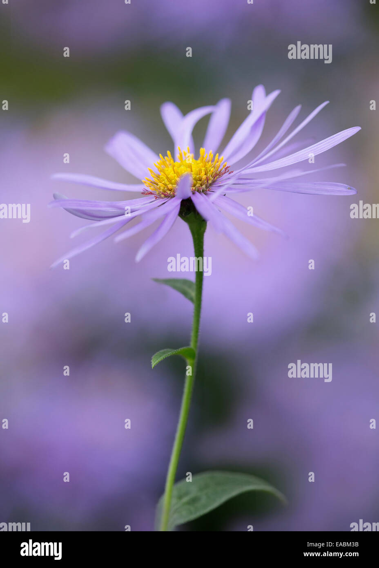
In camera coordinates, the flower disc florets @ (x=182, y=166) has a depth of 0.122 m.
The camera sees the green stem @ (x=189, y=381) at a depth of 0.112 m.
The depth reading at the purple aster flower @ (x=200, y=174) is 0.119 m.
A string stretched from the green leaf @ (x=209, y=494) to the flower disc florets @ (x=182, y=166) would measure 0.053 m.
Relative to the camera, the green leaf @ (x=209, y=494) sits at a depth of 0.120 m.
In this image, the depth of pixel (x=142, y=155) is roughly 0.136 m.
